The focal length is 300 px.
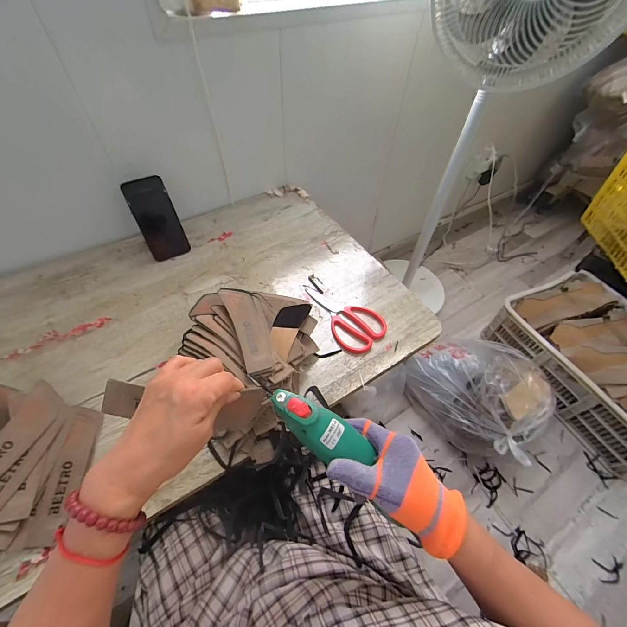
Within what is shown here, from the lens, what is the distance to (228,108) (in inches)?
26.93

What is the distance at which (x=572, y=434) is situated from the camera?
39.91 inches

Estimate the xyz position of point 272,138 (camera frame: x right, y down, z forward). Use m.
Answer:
(-0.107, -0.454, 0.790)

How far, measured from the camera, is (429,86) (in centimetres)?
89.4

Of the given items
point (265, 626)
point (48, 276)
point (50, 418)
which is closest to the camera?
point (265, 626)

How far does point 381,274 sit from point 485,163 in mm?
1061

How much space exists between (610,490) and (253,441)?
1.134m

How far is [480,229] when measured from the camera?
1.747 m

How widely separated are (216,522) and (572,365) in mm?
1103

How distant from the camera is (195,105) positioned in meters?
0.644

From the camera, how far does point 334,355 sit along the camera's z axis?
564 mm

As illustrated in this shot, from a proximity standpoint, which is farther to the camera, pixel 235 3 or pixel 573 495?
pixel 573 495

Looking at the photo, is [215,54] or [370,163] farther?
[370,163]

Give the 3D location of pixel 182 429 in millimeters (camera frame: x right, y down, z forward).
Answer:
(-105, 92, 240)

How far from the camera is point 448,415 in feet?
3.039

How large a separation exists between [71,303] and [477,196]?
1.747 metres

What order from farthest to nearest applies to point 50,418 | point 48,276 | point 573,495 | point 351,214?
1. point 351,214
2. point 573,495
3. point 48,276
4. point 50,418

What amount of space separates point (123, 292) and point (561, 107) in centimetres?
200.1

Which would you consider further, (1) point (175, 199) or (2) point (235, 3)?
(1) point (175, 199)

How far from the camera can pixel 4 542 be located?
1.183 feet

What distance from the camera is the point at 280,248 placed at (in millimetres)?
738

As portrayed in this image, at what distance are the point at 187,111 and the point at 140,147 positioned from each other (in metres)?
0.126

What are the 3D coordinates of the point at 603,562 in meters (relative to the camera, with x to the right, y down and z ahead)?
(0.781, 0.671, 0.830)
